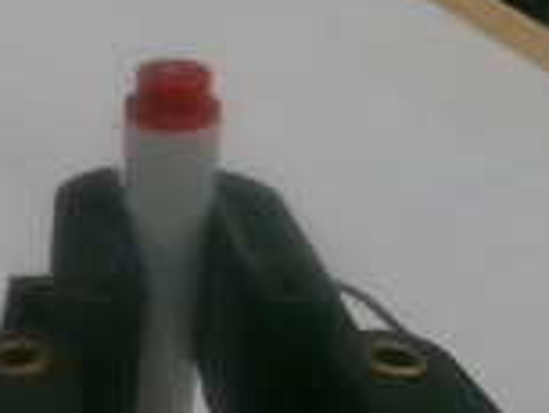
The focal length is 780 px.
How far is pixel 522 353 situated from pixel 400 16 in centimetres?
21.8

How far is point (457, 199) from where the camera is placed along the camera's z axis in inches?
12.12

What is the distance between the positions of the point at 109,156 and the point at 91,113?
0.084 feet

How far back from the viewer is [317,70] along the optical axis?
1.159ft

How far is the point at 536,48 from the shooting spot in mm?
480

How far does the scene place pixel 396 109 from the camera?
347 mm

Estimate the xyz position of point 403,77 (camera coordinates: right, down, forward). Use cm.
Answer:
(5.5, -5.8, 37.1)

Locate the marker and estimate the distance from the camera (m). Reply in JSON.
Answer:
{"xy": [170, 134], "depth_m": 0.087}

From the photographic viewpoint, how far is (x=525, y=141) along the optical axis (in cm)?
35.6

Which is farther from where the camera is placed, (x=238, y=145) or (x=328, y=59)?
(x=328, y=59)

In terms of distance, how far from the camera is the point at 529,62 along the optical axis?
0.418 m

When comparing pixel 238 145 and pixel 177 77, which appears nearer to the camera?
pixel 177 77

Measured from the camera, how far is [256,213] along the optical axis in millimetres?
93

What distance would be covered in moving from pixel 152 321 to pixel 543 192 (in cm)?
26.2

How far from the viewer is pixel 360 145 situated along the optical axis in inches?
12.51

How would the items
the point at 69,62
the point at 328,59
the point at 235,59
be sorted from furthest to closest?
the point at 328,59 → the point at 235,59 → the point at 69,62

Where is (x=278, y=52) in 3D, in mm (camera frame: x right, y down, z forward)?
(0, -69, 357)

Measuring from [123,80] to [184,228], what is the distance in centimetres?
22.3
